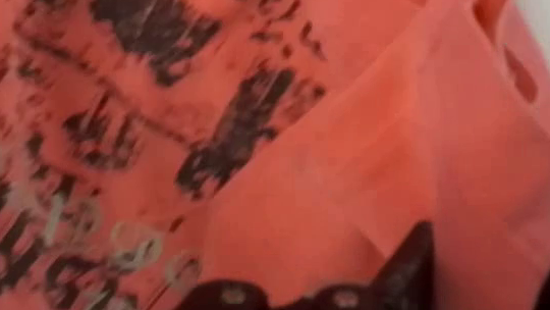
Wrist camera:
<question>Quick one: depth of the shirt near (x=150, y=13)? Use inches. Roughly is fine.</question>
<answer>10</answer>
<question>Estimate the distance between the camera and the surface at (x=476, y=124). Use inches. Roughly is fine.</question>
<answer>6</answer>
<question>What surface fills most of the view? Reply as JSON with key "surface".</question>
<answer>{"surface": "fabric"}</answer>
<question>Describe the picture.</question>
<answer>A blurry close-up shows crumpled coral-orange fabric with a worn-looking dark and pale print, with dark gripper parts at the bottom edge.</answer>
